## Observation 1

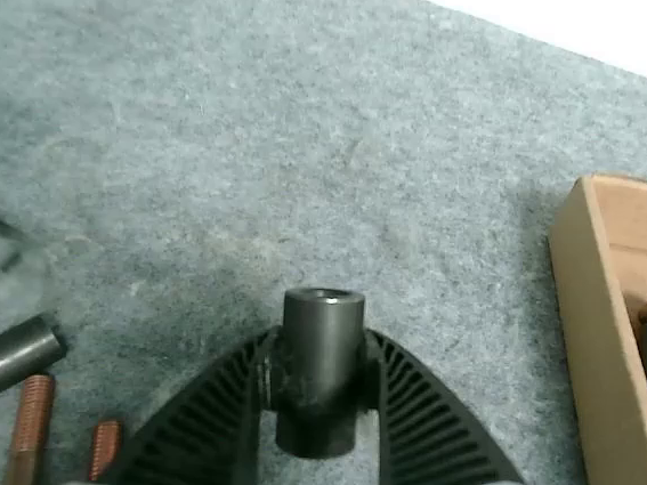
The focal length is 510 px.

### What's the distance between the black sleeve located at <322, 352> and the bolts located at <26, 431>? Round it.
About 12 centimetres.

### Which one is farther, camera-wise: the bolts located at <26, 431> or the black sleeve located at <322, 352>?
That would be the bolts.

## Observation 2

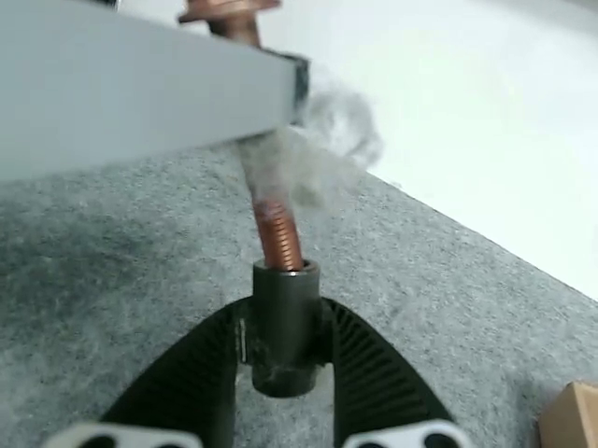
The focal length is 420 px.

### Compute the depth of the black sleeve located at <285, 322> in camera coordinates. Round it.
Around 11 centimetres.

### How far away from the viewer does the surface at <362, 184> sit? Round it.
Maybe 47 centimetres.

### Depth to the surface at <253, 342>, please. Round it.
That's 11 centimetres.

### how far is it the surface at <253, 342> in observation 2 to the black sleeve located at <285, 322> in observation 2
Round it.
Around 1 centimetre.

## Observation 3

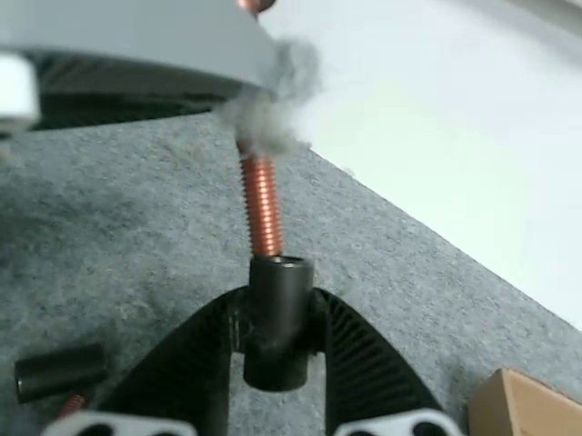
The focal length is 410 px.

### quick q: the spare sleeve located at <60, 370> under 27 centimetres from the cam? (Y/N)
Y

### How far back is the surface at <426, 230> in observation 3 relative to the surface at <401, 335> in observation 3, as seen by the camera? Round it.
Depth difference is 15 centimetres.

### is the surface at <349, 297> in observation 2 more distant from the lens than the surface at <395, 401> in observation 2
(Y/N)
Y

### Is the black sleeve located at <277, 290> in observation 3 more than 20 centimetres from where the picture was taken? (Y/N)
N

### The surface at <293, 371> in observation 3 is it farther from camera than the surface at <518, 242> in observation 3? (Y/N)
N

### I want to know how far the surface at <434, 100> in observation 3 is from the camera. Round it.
I'd estimate 41 centimetres.

